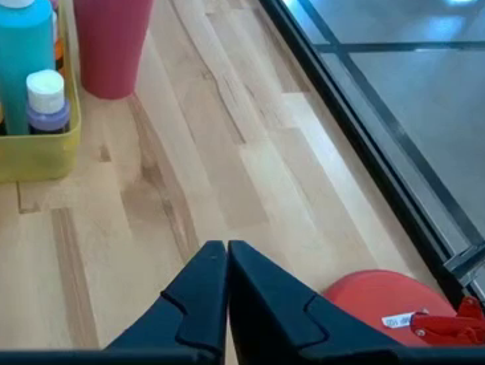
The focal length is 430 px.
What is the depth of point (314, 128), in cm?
49.9
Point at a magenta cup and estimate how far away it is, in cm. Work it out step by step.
Location: (111, 11)
Edge pixels: (76, 20), (144, 35)
Size in pixels = √((144 - 76)² + (35 - 20)²) = 70 px
Real size ≈ 6.3 cm
Distance = focal length × real size / size in pixels = 430 × 6.3 / 70 = 38.7 cm
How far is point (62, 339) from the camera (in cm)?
31.4
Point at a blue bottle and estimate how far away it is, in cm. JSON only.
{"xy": [15, 7], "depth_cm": 29.4}
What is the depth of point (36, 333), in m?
0.313
